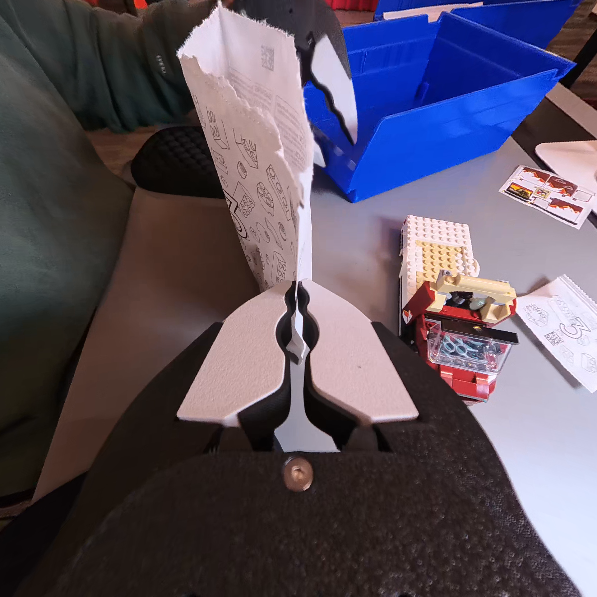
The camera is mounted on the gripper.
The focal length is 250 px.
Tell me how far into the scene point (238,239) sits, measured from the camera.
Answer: 28.0 centimeters
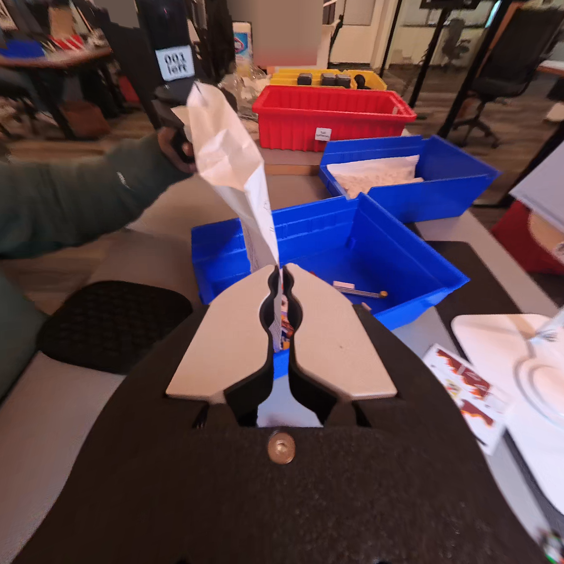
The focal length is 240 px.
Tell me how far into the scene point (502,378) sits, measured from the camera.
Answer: 29.9 centimeters
